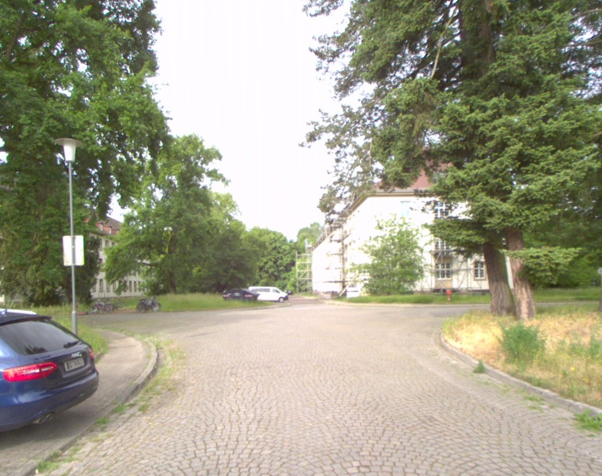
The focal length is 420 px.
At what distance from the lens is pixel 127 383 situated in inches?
291

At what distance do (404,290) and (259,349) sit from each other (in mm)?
30544

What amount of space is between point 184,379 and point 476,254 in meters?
9.97

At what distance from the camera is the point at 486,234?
12660mm

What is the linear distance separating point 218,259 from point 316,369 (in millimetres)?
60511

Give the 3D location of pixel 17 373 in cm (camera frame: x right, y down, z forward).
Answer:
(-288, 136, 402)

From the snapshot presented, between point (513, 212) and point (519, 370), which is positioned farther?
point (513, 212)

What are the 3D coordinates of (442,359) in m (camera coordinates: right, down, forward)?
(3.32, 2.85, 9.59)

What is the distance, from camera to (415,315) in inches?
914

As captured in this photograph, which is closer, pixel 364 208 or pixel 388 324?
pixel 388 324

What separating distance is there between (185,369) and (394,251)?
4041 centimetres

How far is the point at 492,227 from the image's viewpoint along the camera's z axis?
11.8 m

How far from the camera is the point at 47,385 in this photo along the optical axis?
13.8ft

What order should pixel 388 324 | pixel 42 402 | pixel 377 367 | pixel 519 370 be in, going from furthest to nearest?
pixel 388 324, pixel 377 367, pixel 519 370, pixel 42 402

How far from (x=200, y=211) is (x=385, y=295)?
89.0ft

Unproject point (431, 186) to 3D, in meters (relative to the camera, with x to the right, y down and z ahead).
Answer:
(4.05, -1.55, 13.47)

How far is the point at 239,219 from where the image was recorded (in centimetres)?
7811

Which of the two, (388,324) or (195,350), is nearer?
(195,350)

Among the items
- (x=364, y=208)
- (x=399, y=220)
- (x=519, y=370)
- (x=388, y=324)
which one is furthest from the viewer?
(x=364, y=208)

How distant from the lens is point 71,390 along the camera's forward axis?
464 cm

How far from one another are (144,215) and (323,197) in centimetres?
4038

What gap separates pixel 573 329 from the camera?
35.3 ft

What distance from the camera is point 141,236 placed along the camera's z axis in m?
51.5
